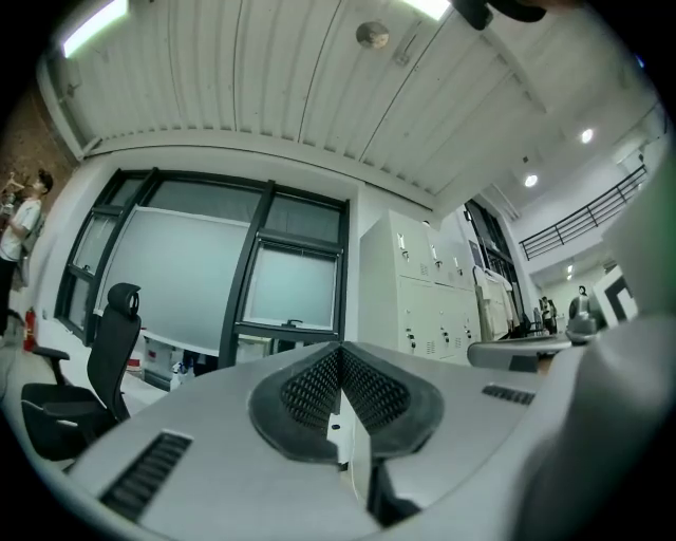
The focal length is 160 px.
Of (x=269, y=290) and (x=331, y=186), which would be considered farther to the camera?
(x=331, y=186)

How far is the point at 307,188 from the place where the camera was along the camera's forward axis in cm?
175.3

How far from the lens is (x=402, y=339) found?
67.8 centimetres

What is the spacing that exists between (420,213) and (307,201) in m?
1.497

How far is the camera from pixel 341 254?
1.594 meters

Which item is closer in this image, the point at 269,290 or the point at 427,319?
the point at 427,319

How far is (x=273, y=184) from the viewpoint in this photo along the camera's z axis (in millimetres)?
1606

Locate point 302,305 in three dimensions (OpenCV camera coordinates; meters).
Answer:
(-0.320, 0.333, 1.370)

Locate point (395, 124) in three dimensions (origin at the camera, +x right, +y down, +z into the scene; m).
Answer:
(0.584, -1.486, 1.255)

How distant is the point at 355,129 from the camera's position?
4.450 feet

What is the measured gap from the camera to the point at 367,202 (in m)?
1.626

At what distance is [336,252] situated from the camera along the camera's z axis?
1574mm

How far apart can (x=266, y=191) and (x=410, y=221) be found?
57.20 inches

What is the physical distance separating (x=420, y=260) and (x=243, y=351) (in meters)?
1.498

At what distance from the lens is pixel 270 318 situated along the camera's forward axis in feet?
4.065

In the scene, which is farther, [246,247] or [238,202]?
[238,202]

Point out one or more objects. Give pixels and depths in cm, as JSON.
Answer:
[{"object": "screen", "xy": [288, 285], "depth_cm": 139.1}]

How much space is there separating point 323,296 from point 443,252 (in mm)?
1071
